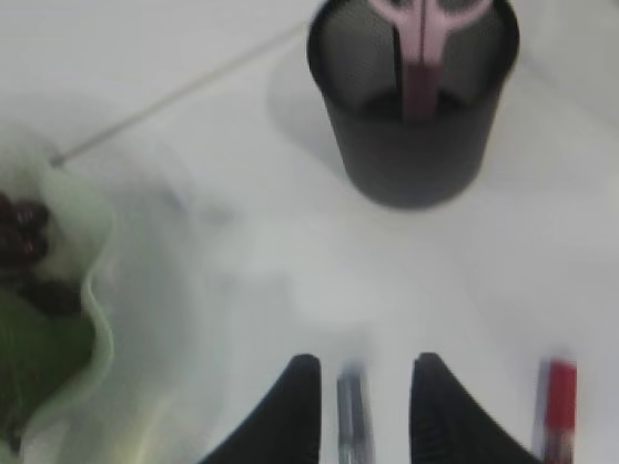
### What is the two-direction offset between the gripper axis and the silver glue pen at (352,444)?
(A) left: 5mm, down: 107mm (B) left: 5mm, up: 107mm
(A) left: 5mm, down: 107mm

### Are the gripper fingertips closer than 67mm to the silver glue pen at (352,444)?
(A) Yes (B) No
(B) No

